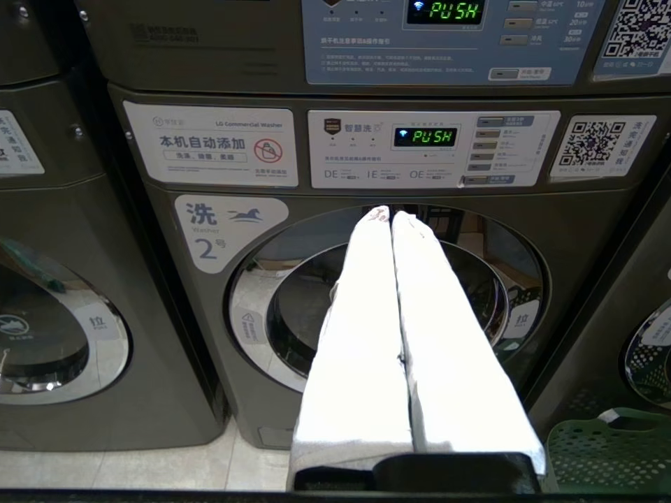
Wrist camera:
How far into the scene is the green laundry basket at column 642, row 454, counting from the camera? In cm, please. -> Maybe 101.9 centimetres.
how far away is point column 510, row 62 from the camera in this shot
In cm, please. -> Maybe 46.1 centimetres.
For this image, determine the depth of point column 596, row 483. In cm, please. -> 111.6 centimetres from the camera.
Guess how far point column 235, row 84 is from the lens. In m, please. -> 0.480 metres, roughly.
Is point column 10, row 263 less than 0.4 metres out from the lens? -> nope
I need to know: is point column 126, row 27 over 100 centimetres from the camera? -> nope
